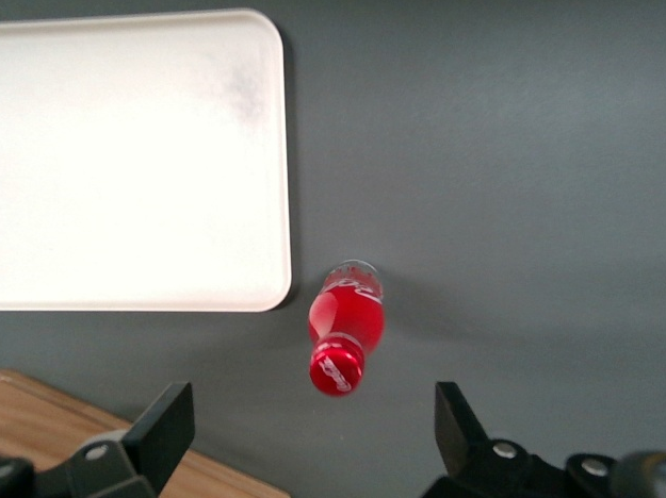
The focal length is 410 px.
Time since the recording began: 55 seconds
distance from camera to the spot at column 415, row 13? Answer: 35.2 centimeters
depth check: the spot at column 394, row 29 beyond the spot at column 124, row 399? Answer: no
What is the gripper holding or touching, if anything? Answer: The gripper isn't holding anything.
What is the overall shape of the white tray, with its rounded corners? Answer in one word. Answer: Rectangular
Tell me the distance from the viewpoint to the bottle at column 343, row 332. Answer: 21.9 centimeters
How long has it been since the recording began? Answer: 55 seconds
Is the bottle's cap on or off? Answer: The cap is on
